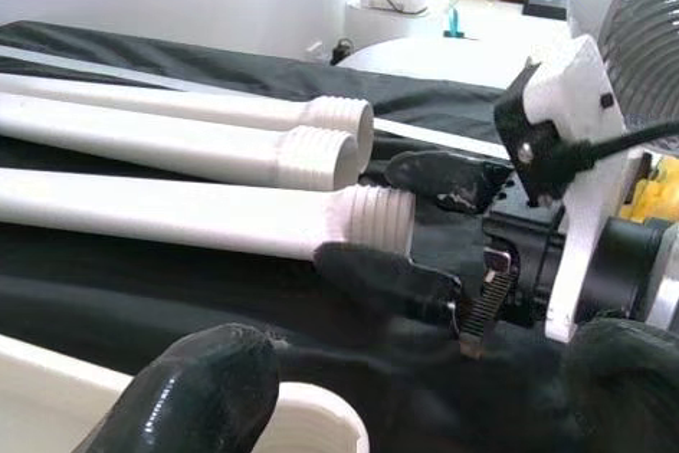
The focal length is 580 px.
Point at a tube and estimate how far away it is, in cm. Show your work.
Pixel: (213, 216)
Endpoints: (158, 240), (161, 179)
Span in the image = √((161 - 158)² + (240 - 179)²) = 61 px
Physical span ≈ 3.3 cm
Distance = focal length · physical span / span in the image = 580 · 3.3 / 61 = 31.4 cm
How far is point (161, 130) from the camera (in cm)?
36.5
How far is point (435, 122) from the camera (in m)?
0.492
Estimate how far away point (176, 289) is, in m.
0.294
